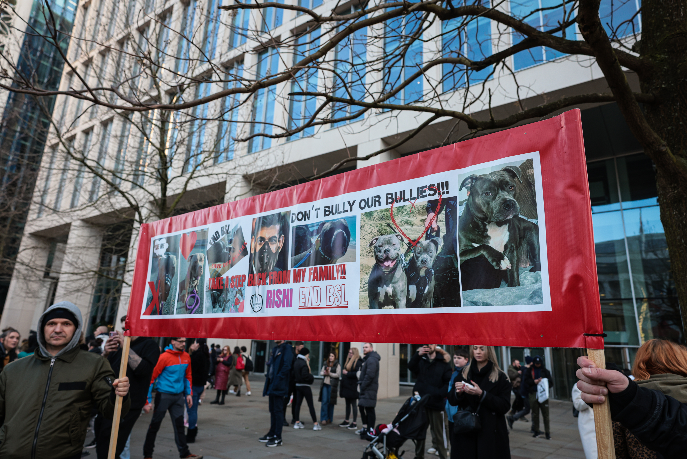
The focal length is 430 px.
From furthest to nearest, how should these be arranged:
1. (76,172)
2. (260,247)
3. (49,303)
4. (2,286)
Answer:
(2,286), (49,303), (76,172), (260,247)

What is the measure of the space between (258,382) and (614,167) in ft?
58.0

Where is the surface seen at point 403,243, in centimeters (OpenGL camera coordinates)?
(39, -9, -279)

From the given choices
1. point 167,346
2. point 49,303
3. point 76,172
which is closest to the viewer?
point 167,346

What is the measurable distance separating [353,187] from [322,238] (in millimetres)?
452

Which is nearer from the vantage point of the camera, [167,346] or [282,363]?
[167,346]

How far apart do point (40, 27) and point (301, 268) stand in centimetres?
2904

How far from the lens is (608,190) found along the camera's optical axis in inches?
642

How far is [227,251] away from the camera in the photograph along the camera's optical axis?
3.86 metres

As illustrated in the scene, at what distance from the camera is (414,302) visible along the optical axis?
2.64m

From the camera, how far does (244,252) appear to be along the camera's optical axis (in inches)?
146

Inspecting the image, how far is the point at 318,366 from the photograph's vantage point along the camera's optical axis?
20.8m

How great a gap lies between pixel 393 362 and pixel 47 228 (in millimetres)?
24870

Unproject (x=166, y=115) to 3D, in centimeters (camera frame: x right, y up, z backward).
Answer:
(-282, 181, -676)

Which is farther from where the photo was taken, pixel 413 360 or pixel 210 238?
pixel 413 360

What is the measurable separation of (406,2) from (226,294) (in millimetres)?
3472

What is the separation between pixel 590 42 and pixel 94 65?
1126 centimetres

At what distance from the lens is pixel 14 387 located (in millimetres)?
2941

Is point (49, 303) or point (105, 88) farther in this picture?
point (49, 303)

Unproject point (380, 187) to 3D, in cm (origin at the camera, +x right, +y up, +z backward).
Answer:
(26, 29, -301)

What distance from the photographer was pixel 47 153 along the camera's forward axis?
47.0 feet

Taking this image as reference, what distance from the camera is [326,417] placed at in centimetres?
1010

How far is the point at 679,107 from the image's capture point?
420cm
